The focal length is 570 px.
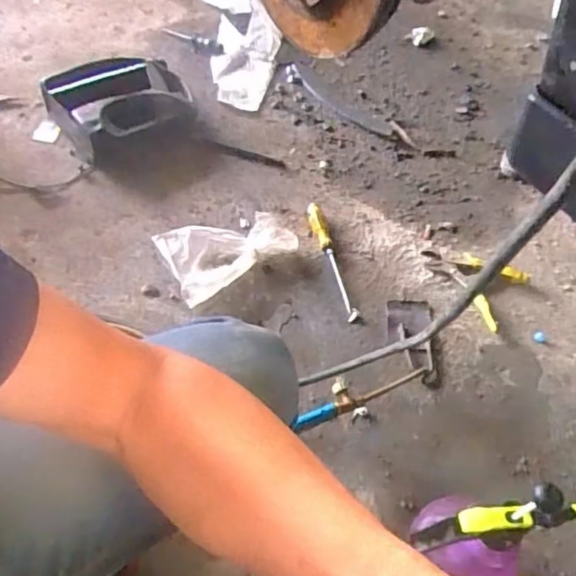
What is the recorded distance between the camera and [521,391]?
0.974 meters

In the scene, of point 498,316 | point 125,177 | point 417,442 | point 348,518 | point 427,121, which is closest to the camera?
point 348,518

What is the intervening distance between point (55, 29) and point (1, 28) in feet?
0.424

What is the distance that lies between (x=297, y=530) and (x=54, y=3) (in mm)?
1633

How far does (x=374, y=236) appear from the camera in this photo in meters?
1.156

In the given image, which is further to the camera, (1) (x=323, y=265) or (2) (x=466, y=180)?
(2) (x=466, y=180)

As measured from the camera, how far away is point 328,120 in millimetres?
1338

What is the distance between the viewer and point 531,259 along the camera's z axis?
1137mm

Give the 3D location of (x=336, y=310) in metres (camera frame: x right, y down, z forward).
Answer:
(0.087, 0.041, 1.039)

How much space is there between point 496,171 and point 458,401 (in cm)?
58.3

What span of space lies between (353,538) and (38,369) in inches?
7.35

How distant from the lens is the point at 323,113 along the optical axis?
135.6 cm

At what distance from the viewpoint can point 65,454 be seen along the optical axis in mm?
461

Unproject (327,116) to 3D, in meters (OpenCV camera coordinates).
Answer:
(0.093, -0.402, 1.346)

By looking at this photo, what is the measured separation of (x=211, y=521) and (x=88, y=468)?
175 millimetres

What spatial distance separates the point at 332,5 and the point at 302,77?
0.723 metres

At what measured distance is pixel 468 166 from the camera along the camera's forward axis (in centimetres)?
128.4

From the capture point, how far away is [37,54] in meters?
1.390

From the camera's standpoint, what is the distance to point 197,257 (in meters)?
1.068

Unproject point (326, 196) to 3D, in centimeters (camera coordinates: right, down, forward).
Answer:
(8.1, -19.2, 120.1)

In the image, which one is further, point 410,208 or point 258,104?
point 258,104

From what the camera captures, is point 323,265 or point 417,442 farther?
point 323,265

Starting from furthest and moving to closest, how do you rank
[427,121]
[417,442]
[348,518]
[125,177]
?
1. [427,121]
2. [125,177]
3. [417,442]
4. [348,518]
